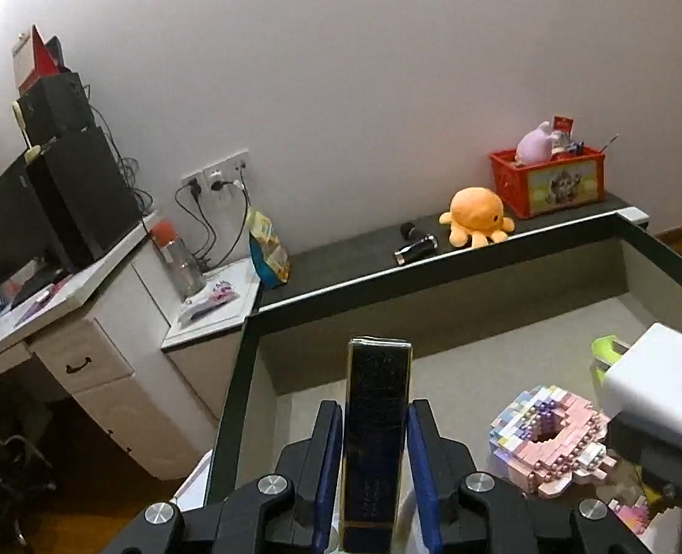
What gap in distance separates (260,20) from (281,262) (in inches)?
29.79

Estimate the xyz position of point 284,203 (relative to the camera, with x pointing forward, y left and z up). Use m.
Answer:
(1.194, 0.182, 0.239)

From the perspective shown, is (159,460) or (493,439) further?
(159,460)

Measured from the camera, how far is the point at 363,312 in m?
0.245

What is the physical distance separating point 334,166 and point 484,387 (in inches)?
40.52

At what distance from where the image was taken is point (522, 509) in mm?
59

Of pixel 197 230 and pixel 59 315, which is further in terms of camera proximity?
pixel 197 230

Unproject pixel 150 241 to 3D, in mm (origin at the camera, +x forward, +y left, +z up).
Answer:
(1078, 600, 123)

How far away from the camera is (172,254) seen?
111.7 centimetres

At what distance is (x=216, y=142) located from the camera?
1.088 meters

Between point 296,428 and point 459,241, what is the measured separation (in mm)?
822

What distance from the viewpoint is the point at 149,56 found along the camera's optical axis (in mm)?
929

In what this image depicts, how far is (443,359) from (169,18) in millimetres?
1234

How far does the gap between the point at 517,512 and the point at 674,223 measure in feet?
6.219

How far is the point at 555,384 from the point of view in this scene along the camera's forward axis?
0.605 ft

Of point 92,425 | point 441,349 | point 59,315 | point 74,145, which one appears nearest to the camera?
point 441,349

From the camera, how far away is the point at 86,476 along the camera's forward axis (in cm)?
119.2

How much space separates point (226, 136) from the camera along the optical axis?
108.1 centimetres

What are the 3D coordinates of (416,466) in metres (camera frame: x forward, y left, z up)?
(0.083, -0.018, -0.046)

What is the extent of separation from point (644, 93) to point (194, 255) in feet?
5.891

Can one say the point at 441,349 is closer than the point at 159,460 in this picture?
Yes

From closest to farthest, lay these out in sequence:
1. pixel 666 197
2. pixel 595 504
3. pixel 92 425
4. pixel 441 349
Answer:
1. pixel 595 504
2. pixel 441 349
3. pixel 666 197
4. pixel 92 425

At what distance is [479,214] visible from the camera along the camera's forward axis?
2.980 feet
